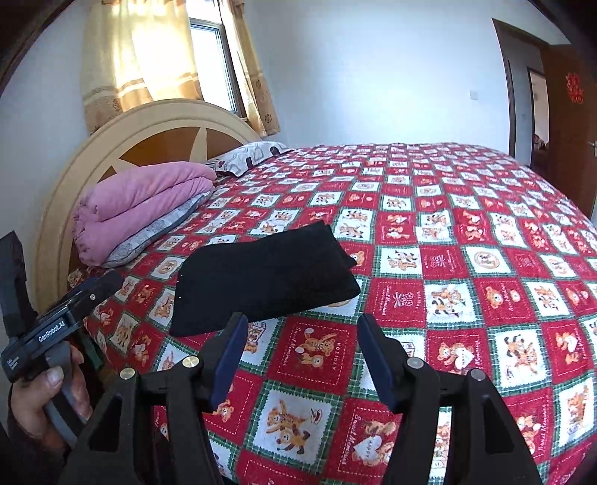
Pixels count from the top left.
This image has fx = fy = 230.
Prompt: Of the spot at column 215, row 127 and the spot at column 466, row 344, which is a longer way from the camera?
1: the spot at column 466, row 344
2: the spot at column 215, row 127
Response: 2

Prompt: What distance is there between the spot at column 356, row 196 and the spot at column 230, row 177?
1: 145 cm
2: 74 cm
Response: 2

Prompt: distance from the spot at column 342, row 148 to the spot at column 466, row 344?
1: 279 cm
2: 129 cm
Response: 2

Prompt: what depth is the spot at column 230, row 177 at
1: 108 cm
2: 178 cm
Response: 1

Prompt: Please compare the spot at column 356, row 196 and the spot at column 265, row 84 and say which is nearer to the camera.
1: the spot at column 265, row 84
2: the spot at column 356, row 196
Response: 2

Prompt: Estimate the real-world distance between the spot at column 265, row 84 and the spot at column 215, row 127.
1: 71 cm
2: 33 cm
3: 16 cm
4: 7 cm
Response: 1

